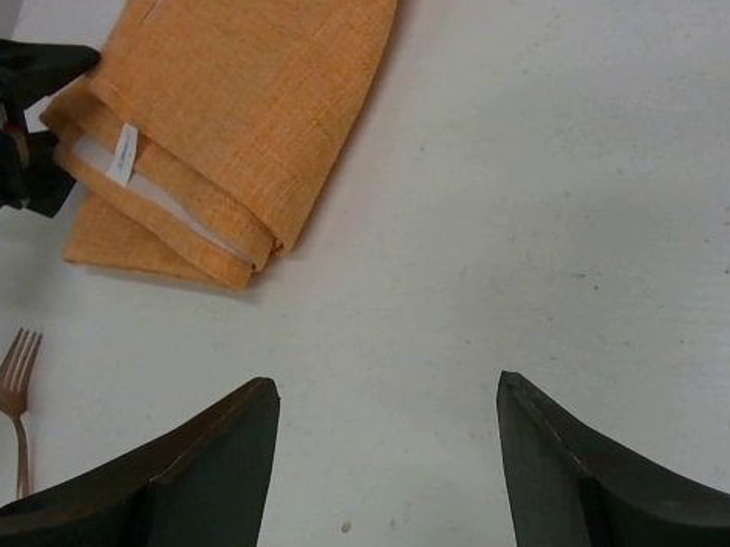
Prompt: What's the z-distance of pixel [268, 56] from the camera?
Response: Approximately 36.3 cm.

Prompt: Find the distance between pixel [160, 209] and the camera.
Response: Pixel [160, 209] sits about 37.0 cm away.

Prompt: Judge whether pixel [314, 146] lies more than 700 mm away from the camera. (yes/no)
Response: no

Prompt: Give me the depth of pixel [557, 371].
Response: It's 21.7 cm away.

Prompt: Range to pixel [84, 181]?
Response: That's 42.4 cm.

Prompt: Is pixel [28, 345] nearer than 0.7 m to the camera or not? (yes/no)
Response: yes

